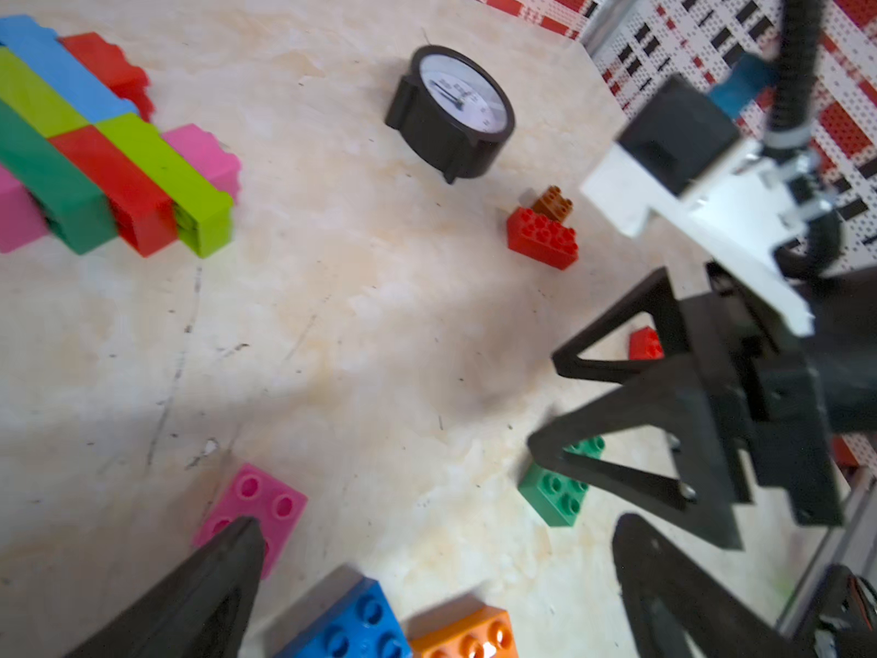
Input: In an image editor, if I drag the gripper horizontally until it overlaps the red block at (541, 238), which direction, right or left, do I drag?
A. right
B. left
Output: A.
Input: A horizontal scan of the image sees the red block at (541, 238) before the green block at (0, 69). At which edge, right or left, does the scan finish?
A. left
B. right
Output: A.
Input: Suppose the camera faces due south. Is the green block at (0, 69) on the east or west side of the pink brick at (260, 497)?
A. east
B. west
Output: A.
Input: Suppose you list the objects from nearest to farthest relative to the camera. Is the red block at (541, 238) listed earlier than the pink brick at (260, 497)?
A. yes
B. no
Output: B.
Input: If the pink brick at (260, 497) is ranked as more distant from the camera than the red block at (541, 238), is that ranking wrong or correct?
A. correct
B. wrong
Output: B.
